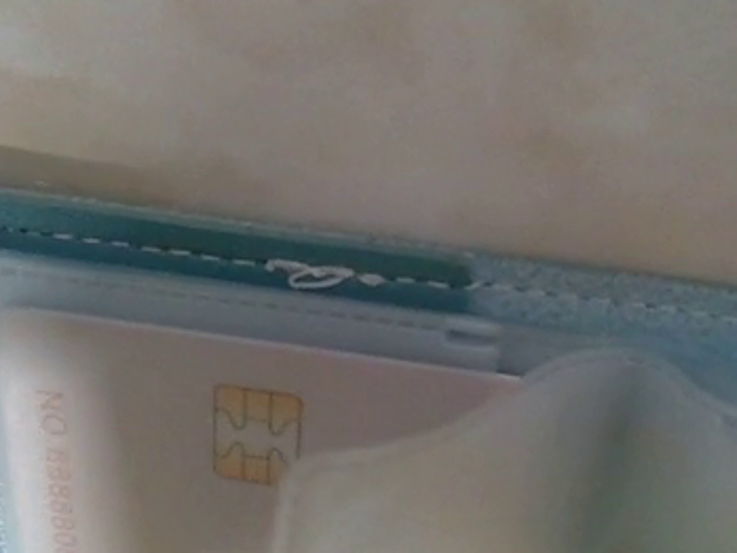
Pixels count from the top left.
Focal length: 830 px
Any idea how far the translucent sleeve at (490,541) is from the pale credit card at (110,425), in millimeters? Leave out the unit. 43
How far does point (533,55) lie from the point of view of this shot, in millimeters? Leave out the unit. 72
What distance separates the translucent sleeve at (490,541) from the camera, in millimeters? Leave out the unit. 84
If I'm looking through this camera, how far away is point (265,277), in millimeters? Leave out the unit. 82
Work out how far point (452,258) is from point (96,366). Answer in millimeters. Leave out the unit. 40
